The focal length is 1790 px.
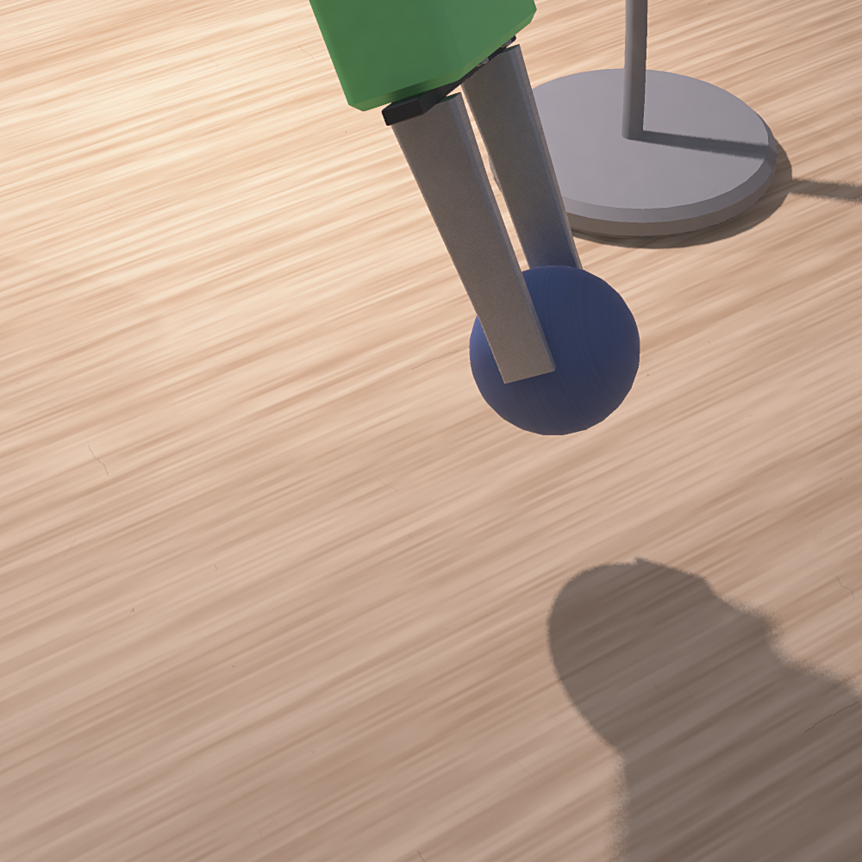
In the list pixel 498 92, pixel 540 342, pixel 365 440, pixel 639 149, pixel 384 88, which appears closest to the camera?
pixel 384 88

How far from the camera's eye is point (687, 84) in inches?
39.10

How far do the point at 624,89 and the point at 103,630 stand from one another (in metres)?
0.414

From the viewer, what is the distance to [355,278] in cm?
88.7

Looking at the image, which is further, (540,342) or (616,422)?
(616,422)

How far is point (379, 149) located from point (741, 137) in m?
0.195

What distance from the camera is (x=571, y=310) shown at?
67.1cm

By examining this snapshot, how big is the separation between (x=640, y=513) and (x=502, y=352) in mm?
126

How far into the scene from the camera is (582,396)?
675 millimetres

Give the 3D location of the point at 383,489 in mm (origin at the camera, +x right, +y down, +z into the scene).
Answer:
(-21, 25, 769)

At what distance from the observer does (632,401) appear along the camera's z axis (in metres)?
0.811

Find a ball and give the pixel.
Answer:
(578, 352)

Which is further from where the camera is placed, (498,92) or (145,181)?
(145,181)

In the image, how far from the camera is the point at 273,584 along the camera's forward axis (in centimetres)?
72.6

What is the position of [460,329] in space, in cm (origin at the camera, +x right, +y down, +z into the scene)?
(1.4, -4.8, 85.4)

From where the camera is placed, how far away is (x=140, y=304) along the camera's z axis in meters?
0.873

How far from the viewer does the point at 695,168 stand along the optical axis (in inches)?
36.50

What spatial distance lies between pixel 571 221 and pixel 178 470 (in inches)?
10.02
